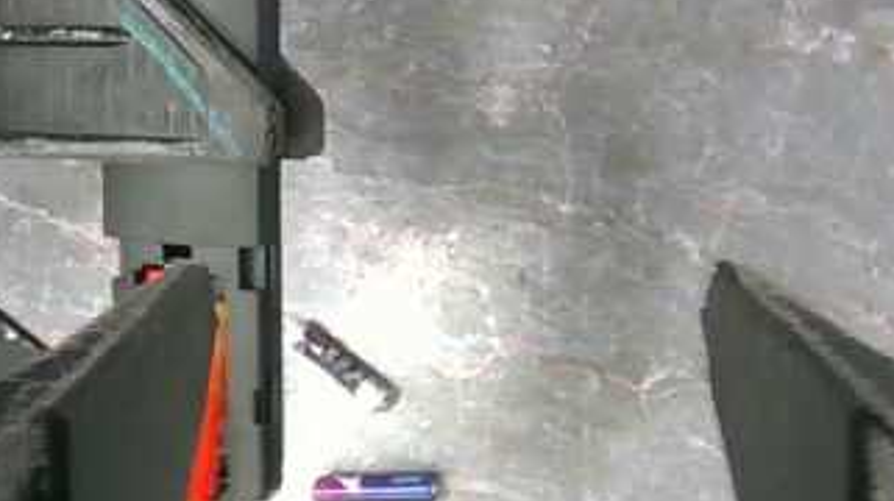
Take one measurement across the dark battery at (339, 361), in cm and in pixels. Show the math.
Real size ≈ 4.1 cm
Edges: (303, 332), (392, 404)
Apparent size = √((392 - 303)² + (404 - 332)²) = 114 px
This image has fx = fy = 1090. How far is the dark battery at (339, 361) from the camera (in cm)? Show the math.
Distance from the camera = focal length × real size / apparent size = 1090 × 4.1 / 114 = 39.2 cm
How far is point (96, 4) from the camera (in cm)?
21.5
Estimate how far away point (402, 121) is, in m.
0.397
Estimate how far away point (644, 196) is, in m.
0.371
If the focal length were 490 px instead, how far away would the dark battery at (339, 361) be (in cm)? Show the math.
Distance from the camera = focal length × real size / apparent size = 490 × 4.1 / 114 = 17.6 cm
